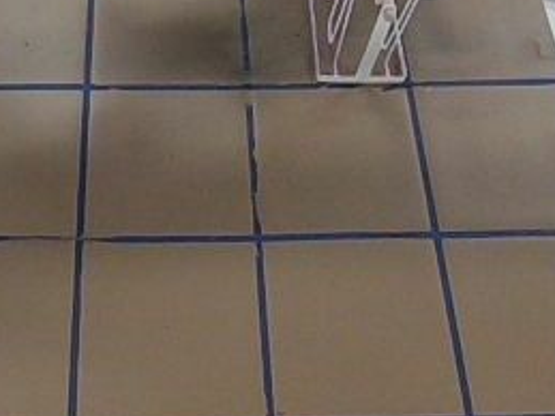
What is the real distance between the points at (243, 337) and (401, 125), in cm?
39.2
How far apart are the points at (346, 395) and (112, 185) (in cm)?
40.6
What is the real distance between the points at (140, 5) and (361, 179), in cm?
43.8
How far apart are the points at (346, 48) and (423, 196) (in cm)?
25.5
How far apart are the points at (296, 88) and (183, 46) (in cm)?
18.6
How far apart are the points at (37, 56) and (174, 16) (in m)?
0.225
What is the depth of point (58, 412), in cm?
95.3
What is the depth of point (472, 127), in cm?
114.4
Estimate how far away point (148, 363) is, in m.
0.983
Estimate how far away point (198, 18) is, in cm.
124.5
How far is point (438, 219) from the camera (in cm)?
107.2
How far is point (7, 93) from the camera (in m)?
1.181
